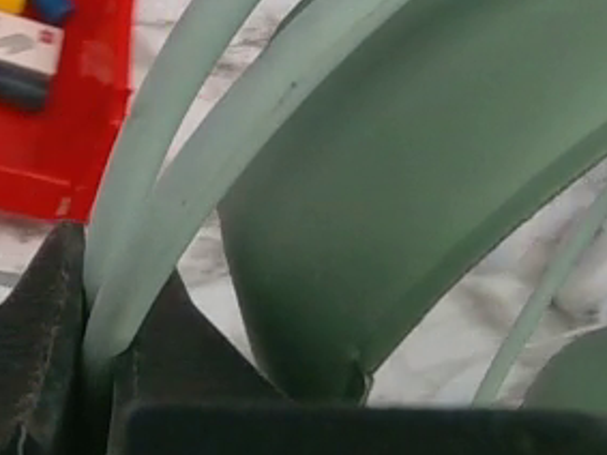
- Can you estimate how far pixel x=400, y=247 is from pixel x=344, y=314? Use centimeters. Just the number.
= 1.0
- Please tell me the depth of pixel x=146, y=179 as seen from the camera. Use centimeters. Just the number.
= 10.2
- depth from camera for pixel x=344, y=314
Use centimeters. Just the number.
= 10.9
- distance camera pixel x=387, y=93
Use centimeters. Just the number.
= 10.7
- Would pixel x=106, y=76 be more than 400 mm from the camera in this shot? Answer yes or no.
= yes
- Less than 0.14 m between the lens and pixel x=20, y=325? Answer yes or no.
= yes
